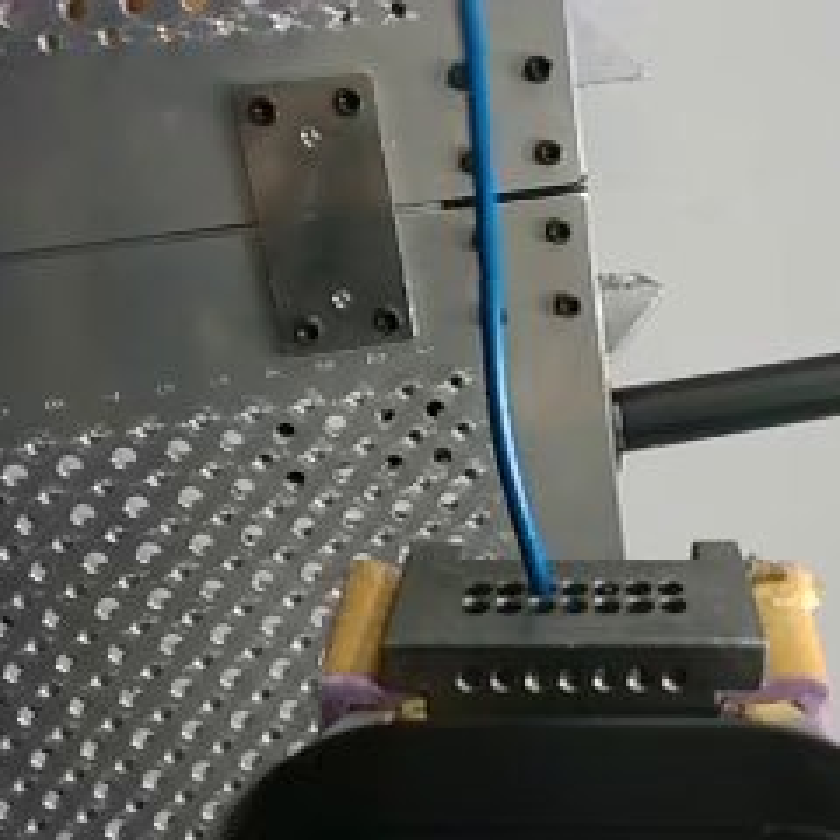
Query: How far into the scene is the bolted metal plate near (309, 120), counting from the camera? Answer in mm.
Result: around 383mm
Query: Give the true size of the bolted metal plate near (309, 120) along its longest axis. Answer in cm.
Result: around 9.7cm
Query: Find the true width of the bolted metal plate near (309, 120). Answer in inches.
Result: around 1.9in
